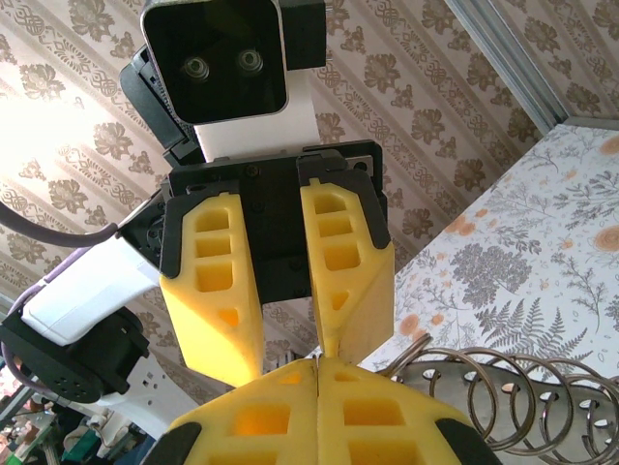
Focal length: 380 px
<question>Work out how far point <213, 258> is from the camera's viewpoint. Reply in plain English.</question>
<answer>Measured from the camera, point <213, 258> is 11.6 centimeters away.</answer>
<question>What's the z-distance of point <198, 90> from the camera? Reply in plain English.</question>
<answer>From where the picture was taken, point <198, 90> is about 13.4 centimeters away.</answer>
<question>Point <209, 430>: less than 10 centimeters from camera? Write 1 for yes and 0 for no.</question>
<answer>1</answer>
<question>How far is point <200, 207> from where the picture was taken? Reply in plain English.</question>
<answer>The picture puts point <200, 207> at a depth of 13.2 centimeters.</answer>
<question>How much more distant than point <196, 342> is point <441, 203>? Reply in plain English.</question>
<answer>The front-to-back separation from point <196, 342> back to point <441, 203> is 67.5 centimeters.</answer>
